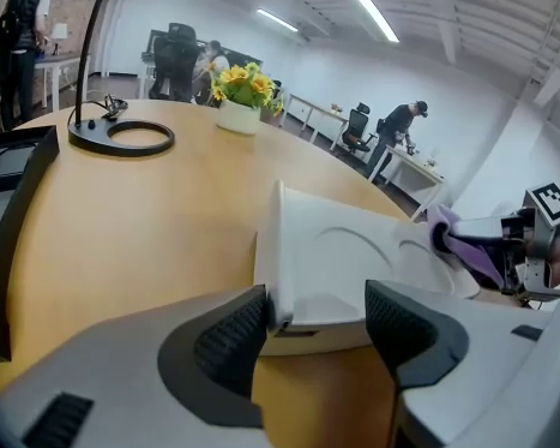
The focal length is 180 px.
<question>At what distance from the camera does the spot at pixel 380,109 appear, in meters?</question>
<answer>2.714m.</answer>
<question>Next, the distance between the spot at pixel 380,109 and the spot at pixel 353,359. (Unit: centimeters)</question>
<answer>392.9cm.</answer>
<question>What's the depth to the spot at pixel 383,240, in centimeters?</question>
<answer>14.7cm.</answer>
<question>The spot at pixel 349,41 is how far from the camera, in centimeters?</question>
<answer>268.3cm.</answer>
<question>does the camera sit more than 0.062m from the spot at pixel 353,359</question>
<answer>Yes.</answer>
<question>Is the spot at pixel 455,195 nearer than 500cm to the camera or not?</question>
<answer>Yes.</answer>
